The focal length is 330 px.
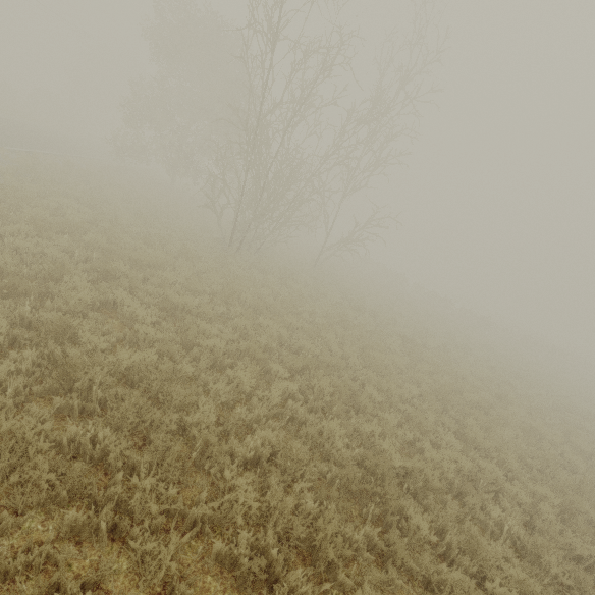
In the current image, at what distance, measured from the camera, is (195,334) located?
7201 mm

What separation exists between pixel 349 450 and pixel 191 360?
3370mm

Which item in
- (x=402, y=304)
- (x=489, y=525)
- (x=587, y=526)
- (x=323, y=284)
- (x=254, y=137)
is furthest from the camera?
(x=402, y=304)

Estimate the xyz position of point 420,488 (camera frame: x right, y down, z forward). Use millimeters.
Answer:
(2265, 3526, 6100)

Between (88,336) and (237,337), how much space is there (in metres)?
3.47

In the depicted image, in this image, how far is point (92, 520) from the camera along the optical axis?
3300 mm

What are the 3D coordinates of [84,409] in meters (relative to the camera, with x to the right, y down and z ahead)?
(-3.01, 1.57, 4.58)

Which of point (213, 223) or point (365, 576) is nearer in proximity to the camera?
point (365, 576)

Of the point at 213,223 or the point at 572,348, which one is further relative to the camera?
the point at 572,348

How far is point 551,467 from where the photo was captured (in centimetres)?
884

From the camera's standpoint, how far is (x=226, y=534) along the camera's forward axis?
13.1ft

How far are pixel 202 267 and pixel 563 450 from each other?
13.7 m

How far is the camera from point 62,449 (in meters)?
3.95

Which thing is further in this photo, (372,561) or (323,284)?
(323,284)

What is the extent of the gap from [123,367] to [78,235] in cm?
626

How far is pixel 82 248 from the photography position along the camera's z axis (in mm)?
9239

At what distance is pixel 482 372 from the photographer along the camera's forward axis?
14881mm

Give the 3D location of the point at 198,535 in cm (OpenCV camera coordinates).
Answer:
(-116, 278, 383)

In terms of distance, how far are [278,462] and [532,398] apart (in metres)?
15.0

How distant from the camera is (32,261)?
7.53 meters

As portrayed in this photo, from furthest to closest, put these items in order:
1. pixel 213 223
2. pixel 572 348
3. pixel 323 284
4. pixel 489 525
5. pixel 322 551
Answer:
pixel 572 348 → pixel 213 223 → pixel 323 284 → pixel 489 525 → pixel 322 551

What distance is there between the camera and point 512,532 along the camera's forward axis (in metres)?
5.74

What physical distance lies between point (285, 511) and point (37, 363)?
13.9ft
